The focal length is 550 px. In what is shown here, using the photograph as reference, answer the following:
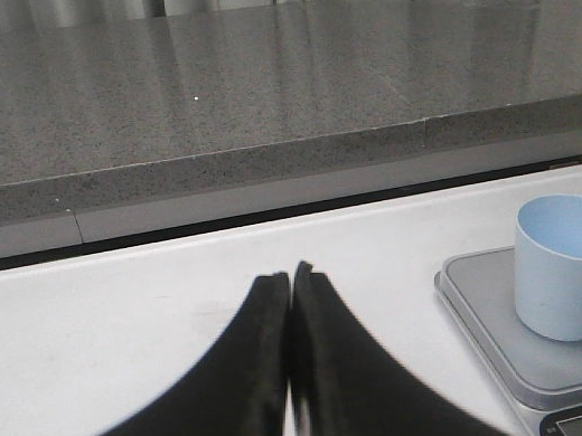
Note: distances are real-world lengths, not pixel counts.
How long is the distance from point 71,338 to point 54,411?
0.074m

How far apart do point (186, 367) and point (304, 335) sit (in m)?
0.369

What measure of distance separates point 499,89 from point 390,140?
0.159 meters

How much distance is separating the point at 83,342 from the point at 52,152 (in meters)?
0.205

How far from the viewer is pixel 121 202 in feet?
1.800

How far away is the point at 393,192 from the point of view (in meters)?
0.631

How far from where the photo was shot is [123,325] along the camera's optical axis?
486 mm

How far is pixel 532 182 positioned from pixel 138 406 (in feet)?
1.592

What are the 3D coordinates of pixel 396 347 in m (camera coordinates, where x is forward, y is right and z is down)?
(0.447, 0.084, 0.103)

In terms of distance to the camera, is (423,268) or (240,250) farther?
(240,250)

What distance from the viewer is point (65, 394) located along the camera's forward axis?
0.430 m

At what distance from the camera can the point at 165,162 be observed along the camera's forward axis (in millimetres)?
533

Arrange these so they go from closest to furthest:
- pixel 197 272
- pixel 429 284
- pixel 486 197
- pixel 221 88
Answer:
1. pixel 429 284
2. pixel 197 272
3. pixel 486 197
4. pixel 221 88

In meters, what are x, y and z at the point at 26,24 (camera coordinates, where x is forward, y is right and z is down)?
(1.034, -0.505, -0.371)

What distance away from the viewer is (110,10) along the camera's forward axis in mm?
1053

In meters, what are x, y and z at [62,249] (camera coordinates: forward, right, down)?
(0.572, -0.236, 0.032)

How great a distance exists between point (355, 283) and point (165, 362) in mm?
181

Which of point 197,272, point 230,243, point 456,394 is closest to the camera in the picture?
point 456,394

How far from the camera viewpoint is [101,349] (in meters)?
0.464

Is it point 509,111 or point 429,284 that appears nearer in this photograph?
point 429,284

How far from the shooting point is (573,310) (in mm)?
367

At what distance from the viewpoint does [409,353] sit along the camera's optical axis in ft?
1.447

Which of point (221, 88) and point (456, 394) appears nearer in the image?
point (456, 394)
